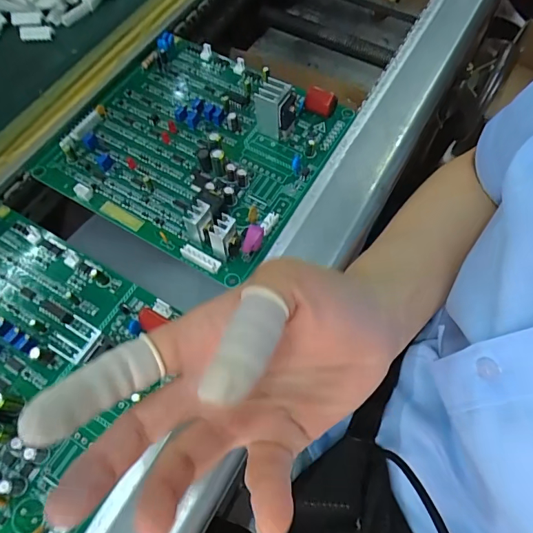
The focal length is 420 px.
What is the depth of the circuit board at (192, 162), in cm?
31.1
